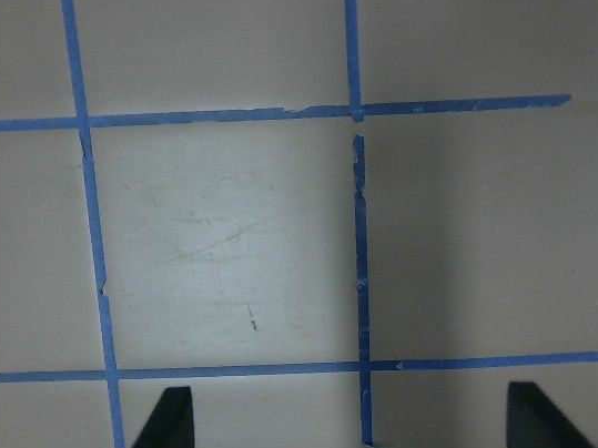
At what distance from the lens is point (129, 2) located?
43.5 cm

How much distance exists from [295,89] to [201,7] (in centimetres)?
10.5

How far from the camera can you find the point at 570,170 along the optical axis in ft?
1.498

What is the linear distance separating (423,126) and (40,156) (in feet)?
1.125

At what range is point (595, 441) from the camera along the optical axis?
1.673 ft

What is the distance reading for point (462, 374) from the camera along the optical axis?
0.498m

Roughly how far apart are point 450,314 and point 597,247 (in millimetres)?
147

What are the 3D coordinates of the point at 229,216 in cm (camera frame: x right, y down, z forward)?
(-6.4, -0.7, 47.1)

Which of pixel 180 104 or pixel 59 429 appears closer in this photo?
pixel 180 104

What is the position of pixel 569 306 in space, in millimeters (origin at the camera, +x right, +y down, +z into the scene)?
(254, 78, 482)

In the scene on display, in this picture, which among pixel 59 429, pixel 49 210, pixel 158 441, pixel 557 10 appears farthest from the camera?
pixel 59 429

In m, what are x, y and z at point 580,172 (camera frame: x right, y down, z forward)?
(0.253, -0.046, 0.457)

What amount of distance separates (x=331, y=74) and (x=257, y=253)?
174mm

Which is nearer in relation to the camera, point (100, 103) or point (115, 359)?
point (100, 103)

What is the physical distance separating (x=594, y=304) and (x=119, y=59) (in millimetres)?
487

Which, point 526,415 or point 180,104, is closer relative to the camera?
point 526,415

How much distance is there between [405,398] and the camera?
1.653 ft

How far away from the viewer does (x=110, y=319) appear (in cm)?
49.3

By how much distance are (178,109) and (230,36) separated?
78mm

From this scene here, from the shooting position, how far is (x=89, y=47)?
0.443 meters

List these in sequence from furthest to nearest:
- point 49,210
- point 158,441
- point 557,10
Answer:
point 49,210 → point 557,10 → point 158,441

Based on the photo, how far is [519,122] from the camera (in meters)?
0.449

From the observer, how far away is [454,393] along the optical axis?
0.502m
